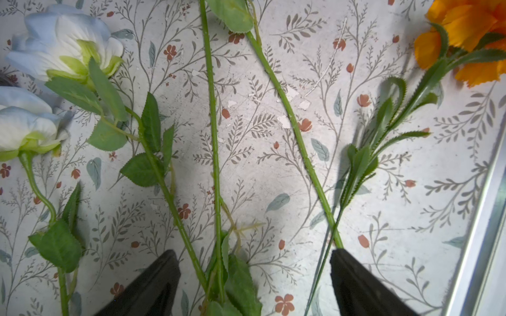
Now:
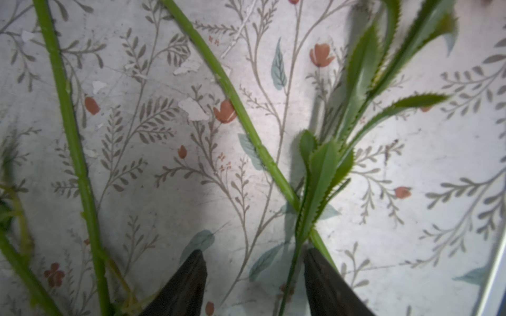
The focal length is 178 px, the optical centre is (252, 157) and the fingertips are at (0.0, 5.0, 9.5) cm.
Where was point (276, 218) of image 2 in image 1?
[330, 190]
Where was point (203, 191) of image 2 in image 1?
[286, 169]
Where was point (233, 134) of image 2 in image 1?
[308, 138]
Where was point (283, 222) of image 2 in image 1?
[334, 193]
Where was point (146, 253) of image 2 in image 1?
[245, 203]
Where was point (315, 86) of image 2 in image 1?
[359, 116]
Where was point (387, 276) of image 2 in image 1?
[399, 235]
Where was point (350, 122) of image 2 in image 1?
[377, 140]
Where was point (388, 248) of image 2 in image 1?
[400, 217]
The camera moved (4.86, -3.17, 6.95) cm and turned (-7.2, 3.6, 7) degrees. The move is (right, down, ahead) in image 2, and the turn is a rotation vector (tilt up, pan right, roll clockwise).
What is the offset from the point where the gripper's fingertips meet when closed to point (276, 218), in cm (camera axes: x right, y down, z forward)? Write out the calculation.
In image 1: (330, 190)
Lens distortion: small
With the camera's turn undone = (330, 190) rotated by (7.2, -3.6, -7) degrees = (318, 158)
Shift in y = 158 - 218 = -60 px
Pixels from centre = 158 - 157 = 1 px
Depth = (focal length × move down - pixels from centre × move ahead) / shift = (178 × (-3.17) - 1 × 6.95) / (-60) = (-564.26 - 6.95) / (-60) = -571.21 / (-60) = 9.5 cm
Right of the camera ≈ 1.3 cm
Down from the camera ≈ 3.0 cm
From the fingertips = (right, down, depth) - fingertips = (1.3, 3.0, 9.5) - (0.0, 5.0, 9.5) = (1.3, -2.0, 0.0) cm
Between the fingers? maybe
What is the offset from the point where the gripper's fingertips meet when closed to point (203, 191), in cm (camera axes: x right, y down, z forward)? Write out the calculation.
In image 1: (286, 169)
Lens distortion: small
With the camera's turn undone = (286, 169) rotated by (7.2, -3.6, -7) degrees = (274, 143)
Shift in x = 274 - 203 = 71 px
Pixels from centre = 274 - 252 = 22 px
Depth = (focal length × move right - pixels from centre × move ahead) / shift = (178 × 4.86 - 22 × 6.95) / 71 = (865.08 - 152.9) / 71 = 712.18 / 71 = 10.0 cm
Right of the camera = (x - centre x) × depth / focal length = (203 - 252) × 10.0 / 178 = -2.8 cm
Down from the camera = (y - centre y) × depth / focal length = (191 - 157) × 10.0 / 178 = 1.9 cm
From the fingertips = (right, down, depth) - fingertips = (-2.8, 1.9, 10.0) - (0.0, 5.0, 9.5) = (-2.8, -3.1, 0.5) cm
Between the fingers? no
